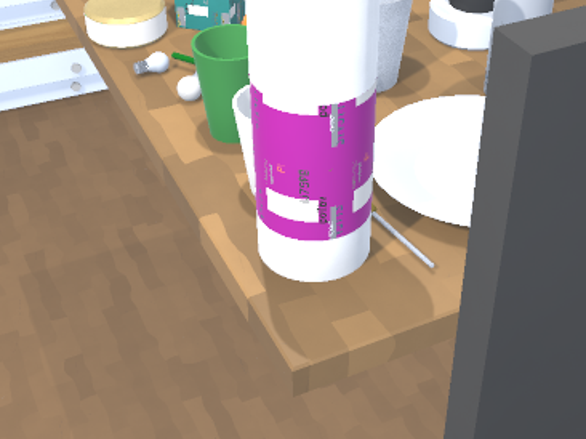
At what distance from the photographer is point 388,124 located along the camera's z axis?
850mm

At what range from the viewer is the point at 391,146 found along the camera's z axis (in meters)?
0.831

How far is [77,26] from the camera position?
1.065 metres

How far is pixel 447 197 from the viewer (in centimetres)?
78.6

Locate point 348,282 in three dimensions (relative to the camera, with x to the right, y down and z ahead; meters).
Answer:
(0.042, 0.048, 0.713)

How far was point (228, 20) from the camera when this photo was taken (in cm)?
101.6

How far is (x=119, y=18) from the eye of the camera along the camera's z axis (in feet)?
3.225

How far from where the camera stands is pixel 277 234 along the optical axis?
2.289 ft

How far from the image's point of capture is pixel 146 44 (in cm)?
100.4

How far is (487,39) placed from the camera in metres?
0.981
